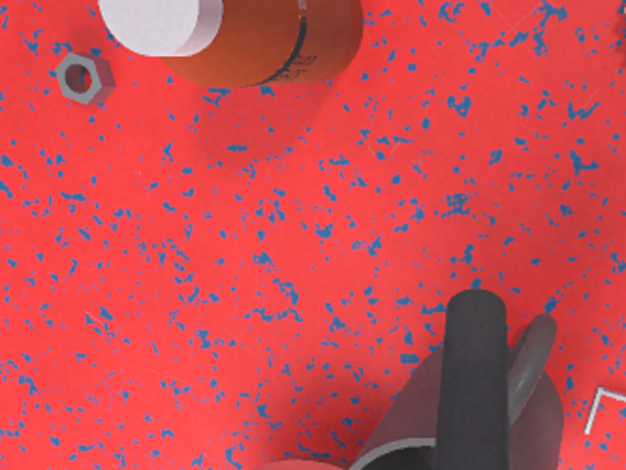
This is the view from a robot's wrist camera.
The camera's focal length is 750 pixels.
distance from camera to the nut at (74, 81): 14.5 inches
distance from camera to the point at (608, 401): 12.2 inches
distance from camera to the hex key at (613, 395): 12.0 inches
